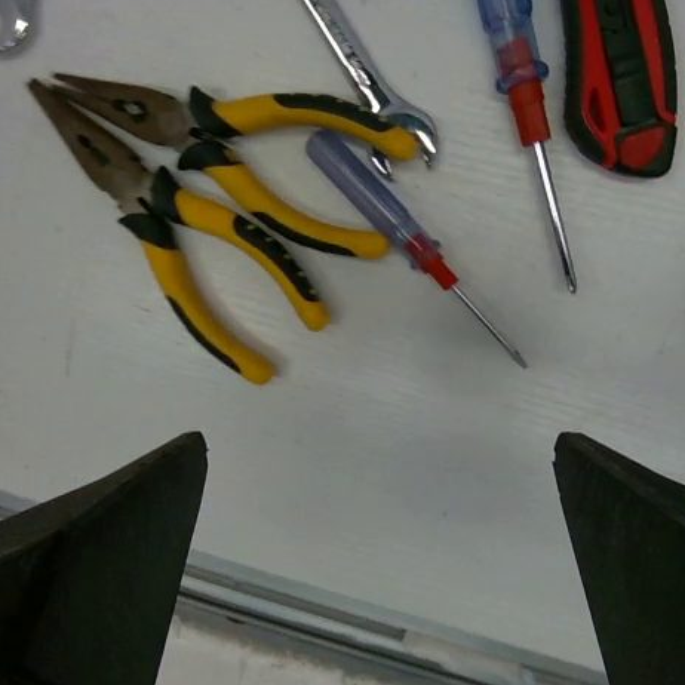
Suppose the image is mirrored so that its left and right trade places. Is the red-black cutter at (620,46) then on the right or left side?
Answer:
Left.
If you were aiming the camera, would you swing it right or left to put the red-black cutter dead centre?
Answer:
Right.
